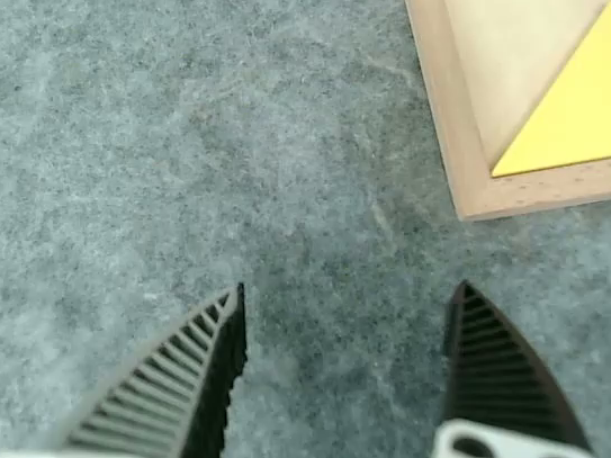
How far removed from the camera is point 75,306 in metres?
0.133

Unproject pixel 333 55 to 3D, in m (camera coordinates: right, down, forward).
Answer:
(0.008, -0.048, 0.141)

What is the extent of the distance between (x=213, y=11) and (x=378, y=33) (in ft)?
0.158

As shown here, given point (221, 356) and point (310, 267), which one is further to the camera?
point (310, 267)

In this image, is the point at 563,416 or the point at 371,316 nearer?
the point at 563,416

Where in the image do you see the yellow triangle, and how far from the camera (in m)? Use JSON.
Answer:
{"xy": [589, 101], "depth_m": 0.131}

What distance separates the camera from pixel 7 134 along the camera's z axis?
143 mm

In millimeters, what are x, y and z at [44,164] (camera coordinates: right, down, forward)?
(-73, -18, 140)

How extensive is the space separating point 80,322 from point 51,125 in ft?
0.185

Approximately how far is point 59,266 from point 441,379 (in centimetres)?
10.1

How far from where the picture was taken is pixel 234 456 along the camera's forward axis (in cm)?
12.3

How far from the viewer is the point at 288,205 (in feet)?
0.435

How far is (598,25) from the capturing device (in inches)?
5.29

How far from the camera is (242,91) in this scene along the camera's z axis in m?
0.140

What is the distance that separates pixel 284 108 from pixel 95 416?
0.293 feet

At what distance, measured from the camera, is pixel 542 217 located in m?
0.128

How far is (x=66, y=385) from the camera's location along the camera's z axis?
0.422ft

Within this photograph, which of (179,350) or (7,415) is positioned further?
(7,415)
